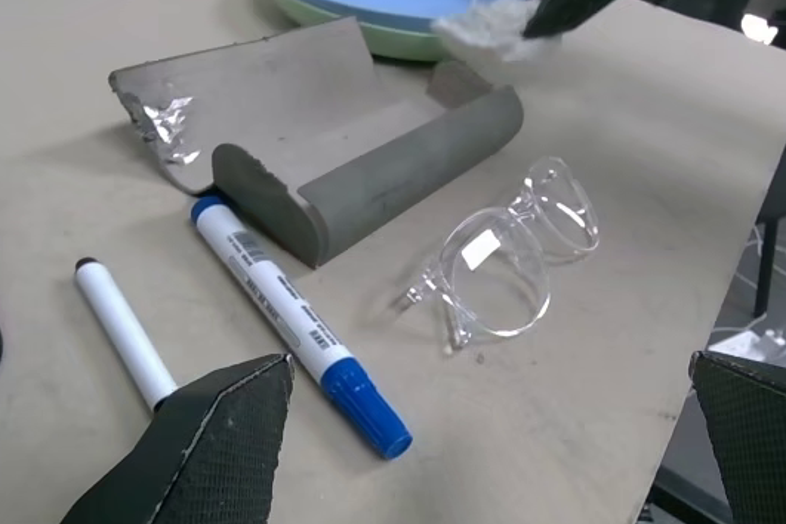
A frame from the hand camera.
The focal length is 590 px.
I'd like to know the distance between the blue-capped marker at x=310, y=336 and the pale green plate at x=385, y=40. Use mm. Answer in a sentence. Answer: Going straight from the blue-capped marker at x=310, y=336 to the pale green plate at x=385, y=40 covers 199 mm.
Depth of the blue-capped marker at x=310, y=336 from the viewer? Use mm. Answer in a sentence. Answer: The blue-capped marker at x=310, y=336 is at a depth of 147 mm.
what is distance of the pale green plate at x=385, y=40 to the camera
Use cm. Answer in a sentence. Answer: From the lens, the pale green plate at x=385, y=40 is about 28.5 cm away.
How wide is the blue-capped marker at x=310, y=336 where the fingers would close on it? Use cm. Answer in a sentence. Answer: The physical width of the blue-capped marker at x=310, y=336 comes out to 1.1 cm.
